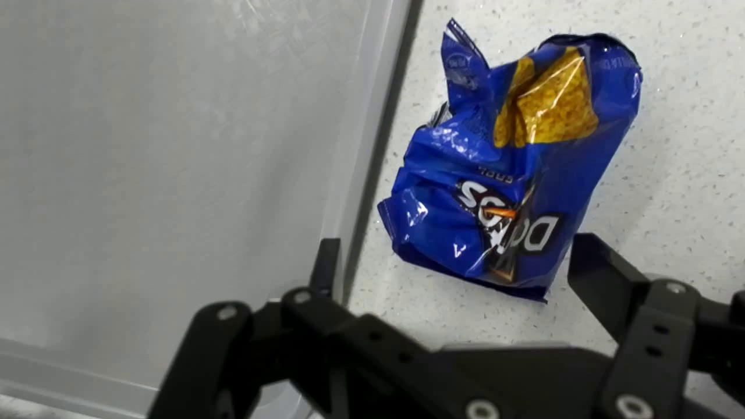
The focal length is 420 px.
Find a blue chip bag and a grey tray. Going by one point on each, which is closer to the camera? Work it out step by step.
Blue chip bag: pixel (510, 152), depth ≈ 18.3 cm
Grey tray: pixel (192, 108), depth ≈ 24.1 cm
Compare the depths: 18.3 < 24.1
Closer to the camera: blue chip bag
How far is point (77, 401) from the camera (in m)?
0.288
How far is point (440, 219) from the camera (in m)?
0.205
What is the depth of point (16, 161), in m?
0.257
